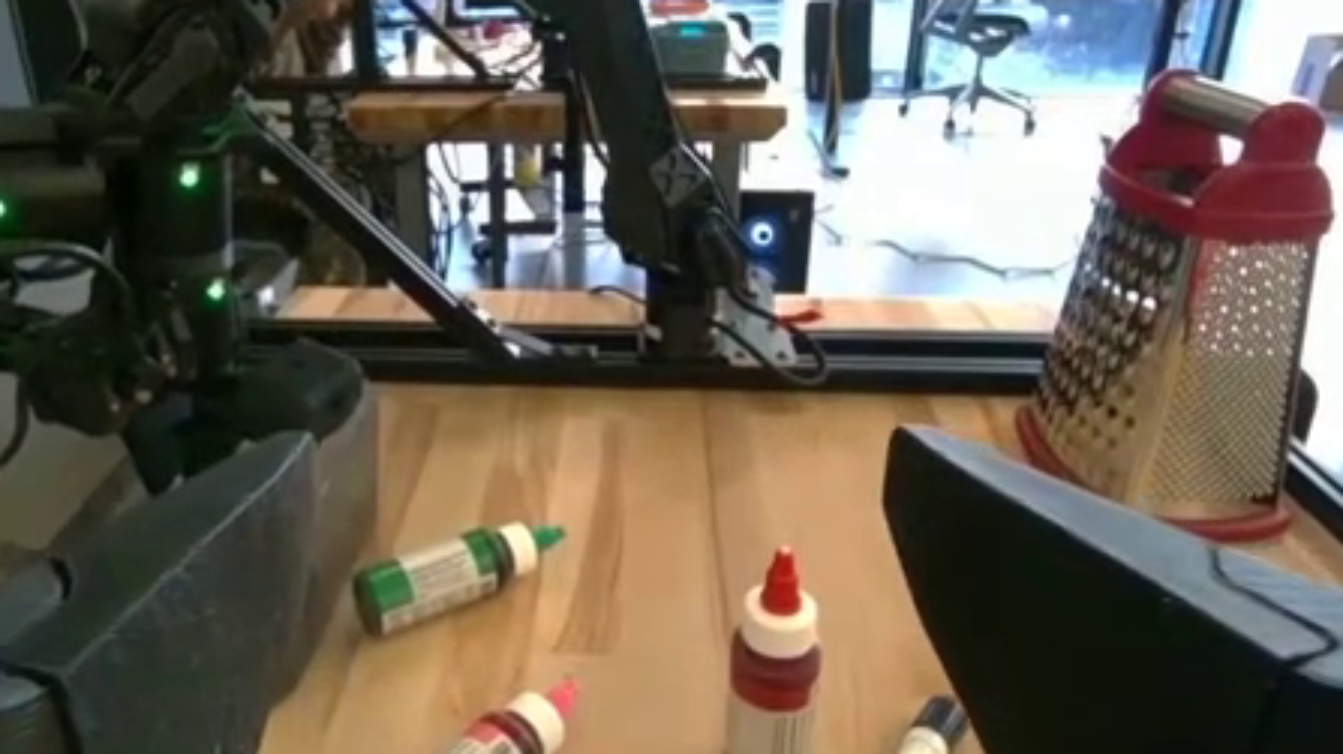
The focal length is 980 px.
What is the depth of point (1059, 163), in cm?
391.8
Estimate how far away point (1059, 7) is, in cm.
390.1
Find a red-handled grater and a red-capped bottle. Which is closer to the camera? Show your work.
Red-handled grater: at (1155, 422), depth: about 54.2 cm
Red-capped bottle: at (773, 647), depth: about 36.6 cm
Compare the depths: 36.6 < 54.2
Closer to the camera: red-capped bottle
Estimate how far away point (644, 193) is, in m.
0.669
